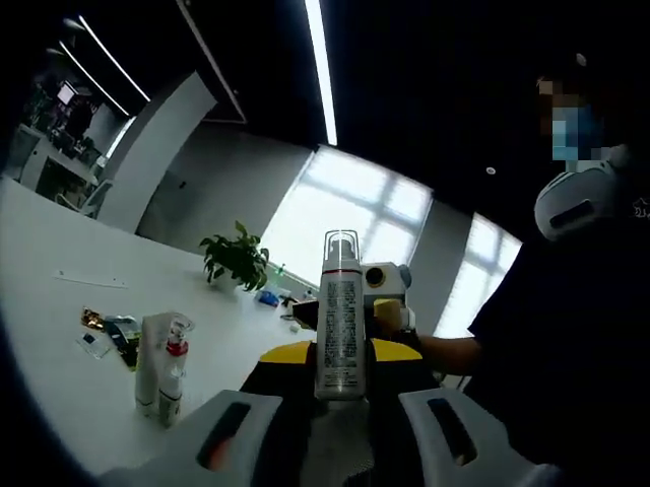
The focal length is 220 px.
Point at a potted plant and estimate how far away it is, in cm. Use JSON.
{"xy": [240, 258], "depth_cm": 98.7}
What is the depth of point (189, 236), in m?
2.662
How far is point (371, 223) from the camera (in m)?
2.603
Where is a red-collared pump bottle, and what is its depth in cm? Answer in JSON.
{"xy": [341, 332], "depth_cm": 10.8}
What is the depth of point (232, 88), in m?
2.221
